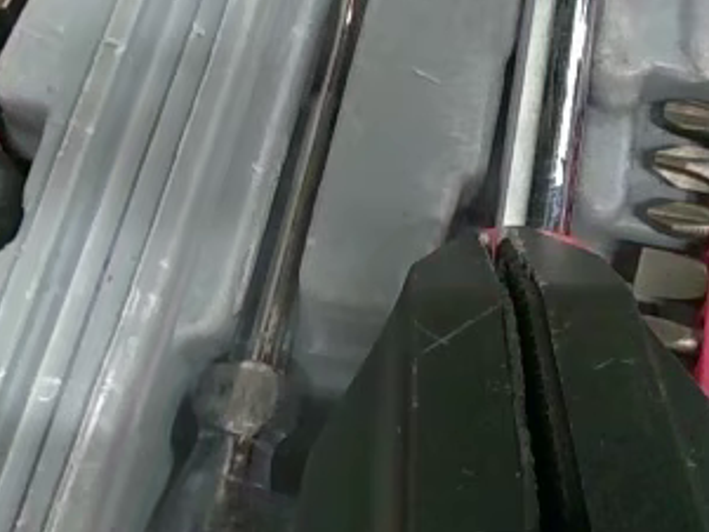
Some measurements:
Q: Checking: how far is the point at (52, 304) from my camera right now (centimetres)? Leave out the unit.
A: 11.1
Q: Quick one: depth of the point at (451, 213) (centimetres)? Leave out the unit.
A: 11.6
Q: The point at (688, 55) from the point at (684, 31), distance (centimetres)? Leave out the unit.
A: 0.4
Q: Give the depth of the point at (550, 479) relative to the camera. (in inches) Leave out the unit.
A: 2.5
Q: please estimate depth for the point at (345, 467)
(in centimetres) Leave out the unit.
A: 6.5
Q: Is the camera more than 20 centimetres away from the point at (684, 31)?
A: no
